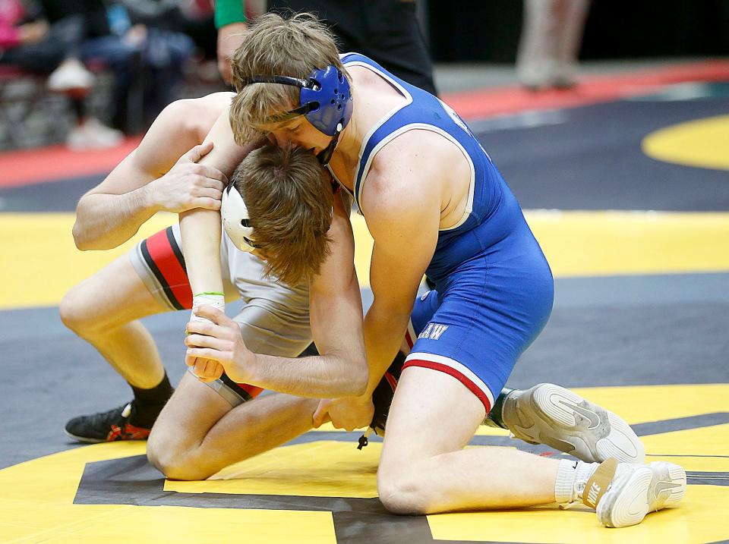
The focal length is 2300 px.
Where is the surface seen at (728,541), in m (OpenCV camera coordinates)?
(0.76, 0.56, 4.79)

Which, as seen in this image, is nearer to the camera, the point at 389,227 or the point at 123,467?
the point at 389,227

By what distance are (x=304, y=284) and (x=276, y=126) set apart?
0.93 metres

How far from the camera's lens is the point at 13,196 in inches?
609

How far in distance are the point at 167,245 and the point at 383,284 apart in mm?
1203

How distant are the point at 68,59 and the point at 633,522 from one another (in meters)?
14.8

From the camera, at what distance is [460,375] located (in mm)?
5488

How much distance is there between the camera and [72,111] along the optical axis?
21297 mm

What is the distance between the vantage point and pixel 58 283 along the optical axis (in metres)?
10.7

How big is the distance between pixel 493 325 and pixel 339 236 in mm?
443

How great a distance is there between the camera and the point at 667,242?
11352 millimetres

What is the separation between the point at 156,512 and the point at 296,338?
106 centimetres

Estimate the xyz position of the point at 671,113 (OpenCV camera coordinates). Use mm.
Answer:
(2869, -1482, 21484)

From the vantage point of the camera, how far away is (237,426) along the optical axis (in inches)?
241

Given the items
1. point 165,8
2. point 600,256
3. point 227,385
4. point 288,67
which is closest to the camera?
point 288,67

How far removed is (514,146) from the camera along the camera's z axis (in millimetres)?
18203

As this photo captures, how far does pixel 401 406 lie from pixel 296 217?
0.54 m

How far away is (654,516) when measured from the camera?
5.19 m

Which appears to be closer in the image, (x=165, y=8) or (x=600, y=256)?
(x=600, y=256)

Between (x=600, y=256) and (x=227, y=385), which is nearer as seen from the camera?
(x=227, y=385)

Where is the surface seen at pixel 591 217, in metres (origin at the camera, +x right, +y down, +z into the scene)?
(1.23, -0.30, 12.52)

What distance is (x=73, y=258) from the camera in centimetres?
1163

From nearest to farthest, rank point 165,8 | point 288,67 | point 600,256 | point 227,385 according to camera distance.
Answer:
point 288,67 < point 227,385 < point 600,256 < point 165,8
